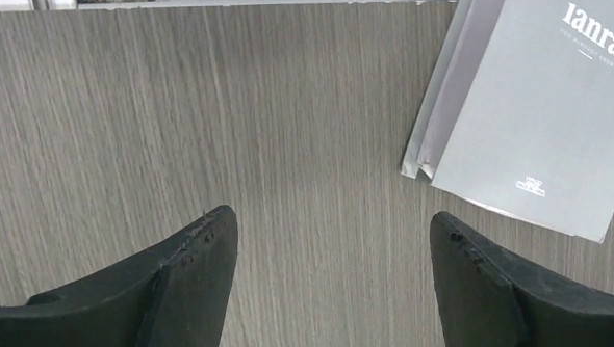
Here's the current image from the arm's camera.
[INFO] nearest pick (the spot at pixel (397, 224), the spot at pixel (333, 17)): The spot at pixel (333, 17)
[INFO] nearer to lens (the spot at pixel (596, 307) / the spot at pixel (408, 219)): The spot at pixel (596, 307)
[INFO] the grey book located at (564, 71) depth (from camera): 25.8 centimeters
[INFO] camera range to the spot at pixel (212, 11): 23.0 centimeters
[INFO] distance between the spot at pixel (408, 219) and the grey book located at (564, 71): 13.2 centimeters
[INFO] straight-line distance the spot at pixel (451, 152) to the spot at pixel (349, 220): 7.6 centimeters
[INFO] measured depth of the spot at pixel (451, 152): 24.2 centimeters
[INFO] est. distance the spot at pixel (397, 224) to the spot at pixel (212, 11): 16.7 centimeters
